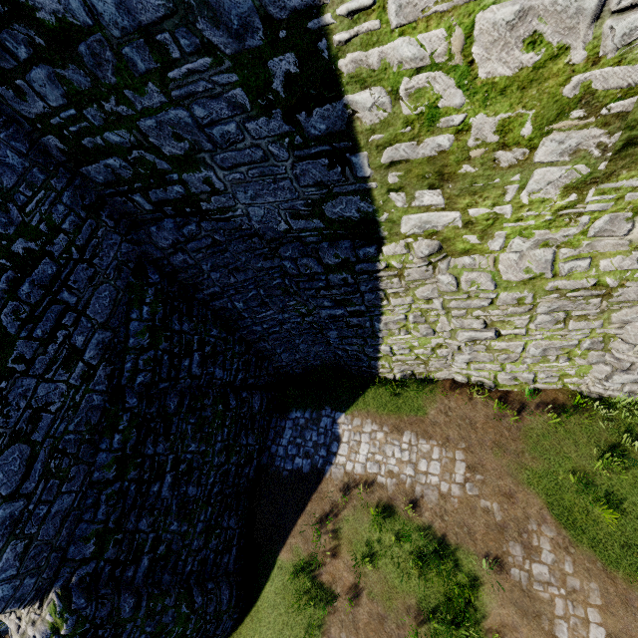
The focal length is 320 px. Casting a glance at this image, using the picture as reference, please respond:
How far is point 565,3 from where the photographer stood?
3031mm

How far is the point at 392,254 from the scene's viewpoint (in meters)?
6.68

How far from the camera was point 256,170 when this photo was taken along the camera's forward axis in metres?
5.62

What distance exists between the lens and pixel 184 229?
7391mm

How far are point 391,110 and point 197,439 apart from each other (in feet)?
29.5

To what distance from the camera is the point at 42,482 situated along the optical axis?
6.32 metres

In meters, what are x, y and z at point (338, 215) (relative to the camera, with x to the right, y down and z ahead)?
(0.38, -2.01, 6.21)

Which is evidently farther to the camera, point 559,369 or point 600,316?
point 559,369

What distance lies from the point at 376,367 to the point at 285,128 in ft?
24.8

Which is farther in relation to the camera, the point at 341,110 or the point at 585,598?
the point at 585,598

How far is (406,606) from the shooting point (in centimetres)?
835

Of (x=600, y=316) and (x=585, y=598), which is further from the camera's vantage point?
(x=585, y=598)

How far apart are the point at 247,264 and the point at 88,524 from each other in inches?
268

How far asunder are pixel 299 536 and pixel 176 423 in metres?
5.07

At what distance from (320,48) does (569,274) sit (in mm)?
5690

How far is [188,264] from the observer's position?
820 centimetres

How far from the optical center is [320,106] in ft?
14.4

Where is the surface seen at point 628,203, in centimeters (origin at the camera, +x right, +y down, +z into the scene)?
(459, -171, 473)

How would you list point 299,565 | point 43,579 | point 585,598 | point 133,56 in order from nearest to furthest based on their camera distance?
point 133,56, point 43,579, point 585,598, point 299,565

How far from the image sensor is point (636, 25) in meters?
3.07

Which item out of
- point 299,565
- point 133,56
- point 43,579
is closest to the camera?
point 133,56

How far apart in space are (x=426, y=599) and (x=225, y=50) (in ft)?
39.7

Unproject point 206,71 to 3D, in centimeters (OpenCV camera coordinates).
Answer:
(-150, -332, 427)
